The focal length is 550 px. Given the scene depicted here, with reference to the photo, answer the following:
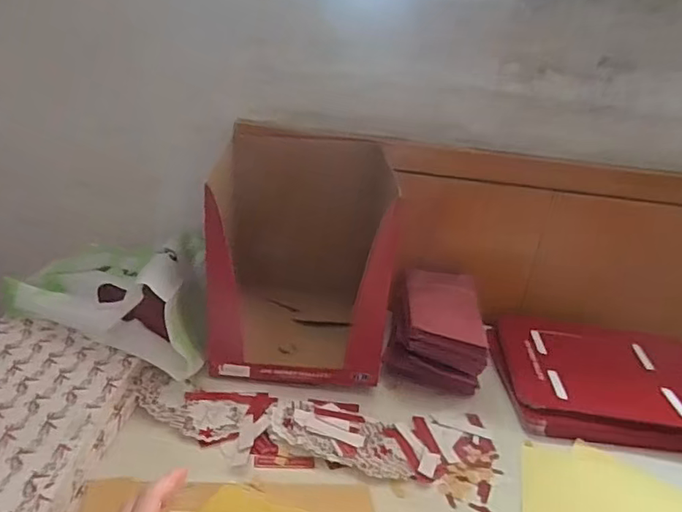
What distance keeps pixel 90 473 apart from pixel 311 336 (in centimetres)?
34.7

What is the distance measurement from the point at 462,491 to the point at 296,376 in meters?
0.215

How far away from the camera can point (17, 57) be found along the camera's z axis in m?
0.882

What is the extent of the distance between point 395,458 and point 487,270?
44.8cm

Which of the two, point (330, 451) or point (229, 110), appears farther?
point (229, 110)

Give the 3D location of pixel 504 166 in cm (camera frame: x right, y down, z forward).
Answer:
(26.0, -14.3, 89.7)

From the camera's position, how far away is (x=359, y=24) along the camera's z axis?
79.1 cm

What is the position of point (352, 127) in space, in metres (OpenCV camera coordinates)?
(0.017, -0.196, 0.837)

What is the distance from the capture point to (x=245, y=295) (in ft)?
2.756

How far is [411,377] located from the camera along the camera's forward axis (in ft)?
2.293

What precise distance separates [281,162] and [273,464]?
42.9 cm

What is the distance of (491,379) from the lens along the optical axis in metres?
0.713

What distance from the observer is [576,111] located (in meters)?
0.839

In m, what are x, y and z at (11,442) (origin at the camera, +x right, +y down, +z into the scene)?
(-0.289, 0.163, 0.460)

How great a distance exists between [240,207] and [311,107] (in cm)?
18.2

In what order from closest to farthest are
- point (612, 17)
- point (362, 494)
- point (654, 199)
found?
point (362, 494) < point (612, 17) < point (654, 199)

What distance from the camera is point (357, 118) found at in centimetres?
83.7

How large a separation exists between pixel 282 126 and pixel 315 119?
0.216 ft

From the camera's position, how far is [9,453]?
0.449 m

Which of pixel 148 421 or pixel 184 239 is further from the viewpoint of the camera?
pixel 184 239

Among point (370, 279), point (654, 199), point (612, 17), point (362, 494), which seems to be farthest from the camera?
point (654, 199)

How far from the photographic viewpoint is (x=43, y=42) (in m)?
0.895

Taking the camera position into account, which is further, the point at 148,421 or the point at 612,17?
the point at 612,17
